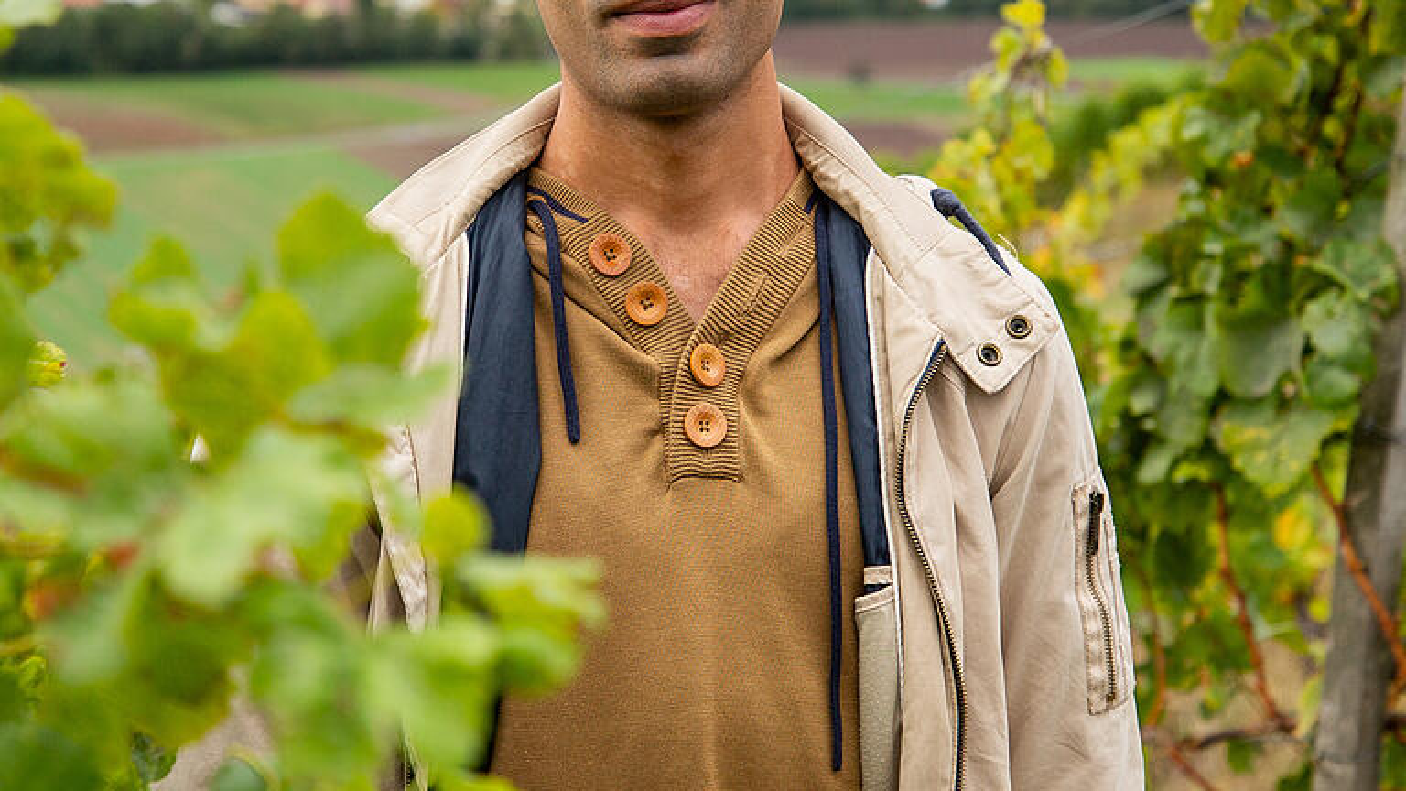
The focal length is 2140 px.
In this image, the depth of the drawstring cord at (833, 471) is roughly one hundred twenty-three centimetres.
The jacket sleeve at (1060, 592) sits one hundred twenty-nine centimetres from the camera.
A straight line from the drawstring cord at (833, 471) to the jacket sleeve at (1060, 592) would be seventeen centimetres long.
Looking through the camera, the point at (678, 530) is about one hundred twenty-one centimetres away.
Along the camera's viewing axis, the point at (762, 346) is one hundred twenty-six centimetres out.
The point at (1049, 489) lies at roughly one hundred twenty-nine centimetres from the camera.
Between the point at (762, 346) and the point at (678, 530), the distance is thirteen centimetres.
